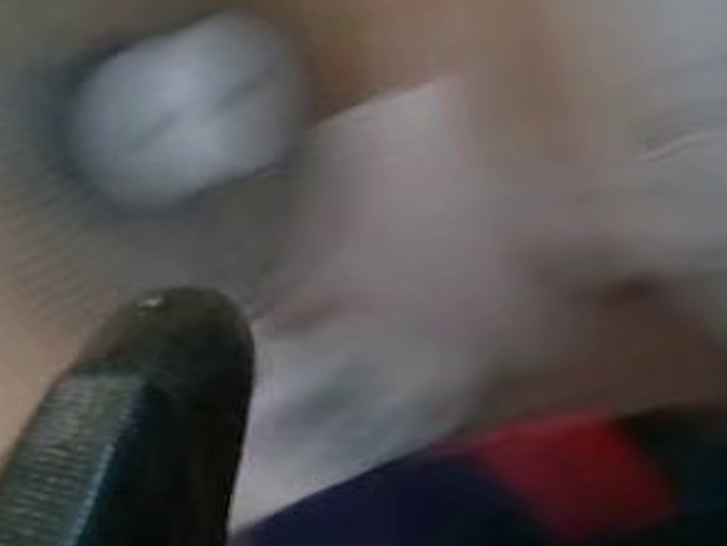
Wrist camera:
Prompt: Looking at this photo, is pixel <86, 459> farther from the camera than pixel <520, 128>?
1: No
2: Yes
Response: 1

Prompt: Which is nearest the camera out of pixel <385, 285> and pixel <226, 25>?
1: pixel <226, 25>
2: pixel <385, 285>
Response: 1

Prompt: Guess how far pixel <402, 388> is from the lens.
1: 89.5 centimeters
2: 177.0 centimeters
Response: 1

Prompt: Pixel <260, 221> is how far from the camera?
1: 116.3 centimeters
2: 175.8 centimeters
3: 76.9 centimeters
4: 265.9 centimeters
Response: 3

Prompt: At what distance from the camera does pixel <432, 246> appear?
1: 53.5 centimeters
2: 87.8 centimeters
Response: 2

